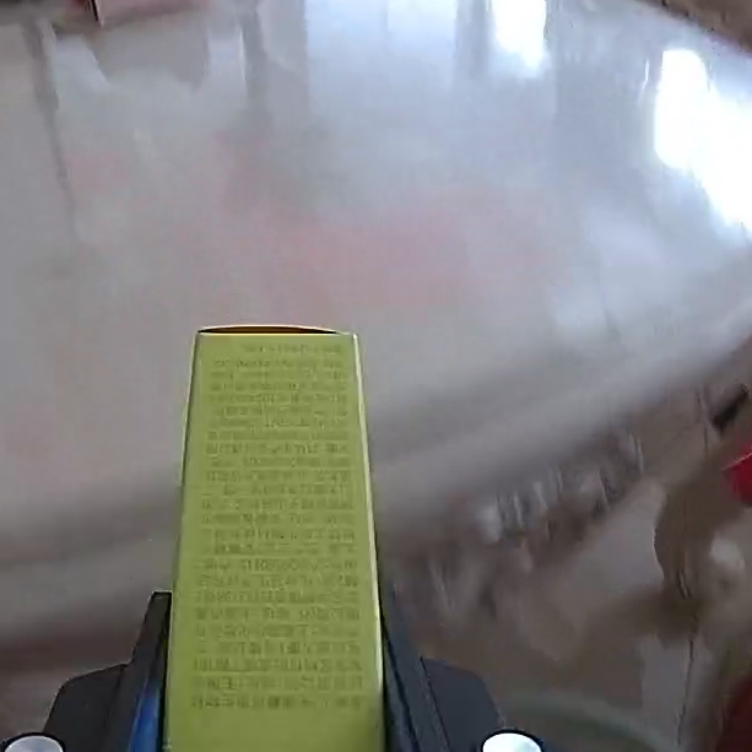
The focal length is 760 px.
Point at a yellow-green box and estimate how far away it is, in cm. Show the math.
Position in the image: (272, 714)
Edge pixels: (168, 640), (379, 640)
Size in pixels = 379 - 168 = 211 px
Physical size ≈ 2.6 cm
Distance = focal length · physical size / size in pixels = 760 · 2.6 / 211 = 9.4 cm
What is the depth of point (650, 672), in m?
0.594
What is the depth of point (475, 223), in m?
0.248
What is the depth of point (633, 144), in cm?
29.0
